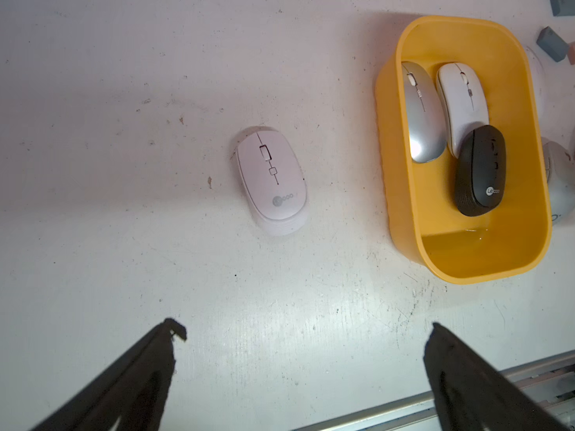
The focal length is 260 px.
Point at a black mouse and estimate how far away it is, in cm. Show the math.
Location: (480, 173)
Endpoints: (478, 215), (483, 125)
Apparent size = √((483 - 478)² + (215 - 125)²) = 90 px
True size ≈ 9.5 cm
Distance from the camera = focal length × true size / apparent size = 260 × 9.5 / 90 = 27.4 cm
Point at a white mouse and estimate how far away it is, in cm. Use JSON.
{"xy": [271, 181], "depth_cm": 24.6}
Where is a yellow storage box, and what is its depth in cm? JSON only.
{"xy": [483, 254], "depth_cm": 29.5}
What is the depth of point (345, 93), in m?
0.301
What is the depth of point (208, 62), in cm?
27.0
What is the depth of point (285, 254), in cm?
27.2
